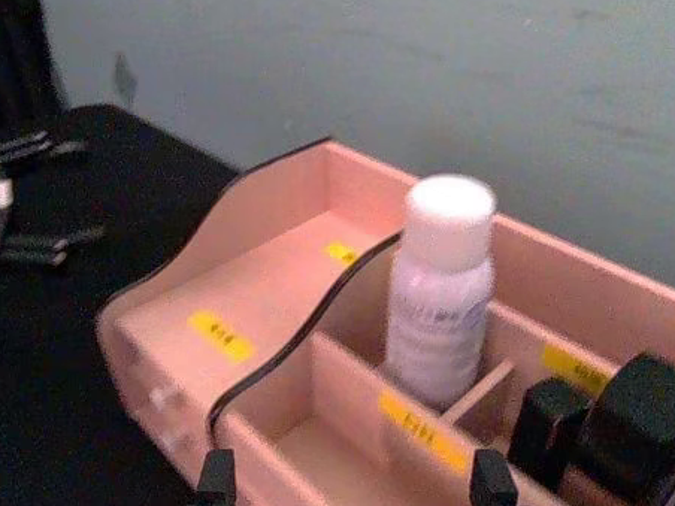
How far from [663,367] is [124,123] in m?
0.739

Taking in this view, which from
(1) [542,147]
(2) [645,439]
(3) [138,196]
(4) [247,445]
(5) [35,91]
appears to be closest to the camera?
(2) [645,439]

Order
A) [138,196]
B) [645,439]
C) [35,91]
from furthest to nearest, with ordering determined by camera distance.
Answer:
[35,91], [138,196], [645,439]

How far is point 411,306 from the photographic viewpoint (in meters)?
0.248

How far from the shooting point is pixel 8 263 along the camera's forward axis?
1.125 feet

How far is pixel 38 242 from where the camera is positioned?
34.7 centimetres

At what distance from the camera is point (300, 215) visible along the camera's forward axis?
1.368ft

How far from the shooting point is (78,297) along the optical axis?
0.489 m

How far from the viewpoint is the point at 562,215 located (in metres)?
0.406

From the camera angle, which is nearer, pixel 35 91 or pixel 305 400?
pixel 305 400

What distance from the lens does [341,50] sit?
0.489 m

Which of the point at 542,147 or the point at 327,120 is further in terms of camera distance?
the point at 327,120

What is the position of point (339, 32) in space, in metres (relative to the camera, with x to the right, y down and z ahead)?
(0.002, -0.178, 0.482)

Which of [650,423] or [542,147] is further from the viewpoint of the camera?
[542,147]

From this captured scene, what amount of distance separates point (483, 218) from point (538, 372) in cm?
9.0

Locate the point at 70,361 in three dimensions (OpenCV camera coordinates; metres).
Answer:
(-0.197, 0.081, 0.425)

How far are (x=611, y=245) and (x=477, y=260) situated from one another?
195 mm

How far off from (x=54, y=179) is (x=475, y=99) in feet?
1.594

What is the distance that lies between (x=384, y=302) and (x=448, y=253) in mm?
106

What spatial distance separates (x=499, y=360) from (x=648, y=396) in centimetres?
8.9

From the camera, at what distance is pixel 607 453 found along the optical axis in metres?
0.208

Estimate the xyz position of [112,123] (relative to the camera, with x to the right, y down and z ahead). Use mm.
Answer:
(-303, -175, 794)

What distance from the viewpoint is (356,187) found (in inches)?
15.73
